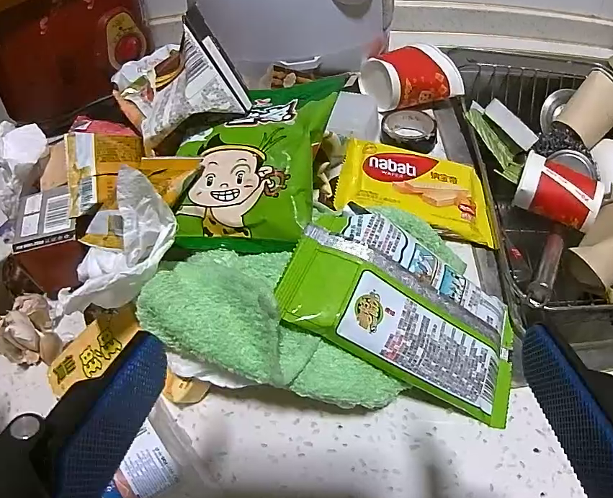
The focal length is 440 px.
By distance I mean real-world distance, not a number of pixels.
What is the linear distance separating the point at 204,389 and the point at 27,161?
0.656 feet

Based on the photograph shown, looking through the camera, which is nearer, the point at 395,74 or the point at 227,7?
the point at 227,7

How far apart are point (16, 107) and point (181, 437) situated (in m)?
0.412

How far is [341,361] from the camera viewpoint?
0.207 meters

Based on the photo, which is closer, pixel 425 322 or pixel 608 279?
pixel 425 322

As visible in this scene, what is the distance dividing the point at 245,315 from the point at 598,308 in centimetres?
22.5

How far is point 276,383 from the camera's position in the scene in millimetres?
189

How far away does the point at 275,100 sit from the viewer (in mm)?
288

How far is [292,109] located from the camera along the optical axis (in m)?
0.273

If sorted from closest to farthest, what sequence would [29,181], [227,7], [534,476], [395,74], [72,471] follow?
[72,471]
[534,476]
[29,181]
[227,7]
[395,74]

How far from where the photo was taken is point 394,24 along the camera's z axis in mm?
530

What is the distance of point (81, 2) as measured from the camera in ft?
1.141

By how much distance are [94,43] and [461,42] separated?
451mm

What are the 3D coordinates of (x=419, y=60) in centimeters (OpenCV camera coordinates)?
(10.8, -18.2, 39.0)

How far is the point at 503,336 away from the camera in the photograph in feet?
0.788

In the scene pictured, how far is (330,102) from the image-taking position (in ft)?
0.840

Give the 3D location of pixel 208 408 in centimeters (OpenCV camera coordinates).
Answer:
(-5.8, 9.3, 24.1)

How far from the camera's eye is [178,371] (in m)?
0.224

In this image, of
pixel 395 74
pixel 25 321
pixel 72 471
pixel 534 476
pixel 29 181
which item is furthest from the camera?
pixel 395 74

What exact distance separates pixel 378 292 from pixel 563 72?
45.4 cm

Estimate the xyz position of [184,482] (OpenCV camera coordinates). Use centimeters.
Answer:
(-6.9, 12.9, 21.3)

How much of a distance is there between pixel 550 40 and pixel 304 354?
1.906ft

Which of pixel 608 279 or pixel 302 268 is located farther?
pixel 608 279
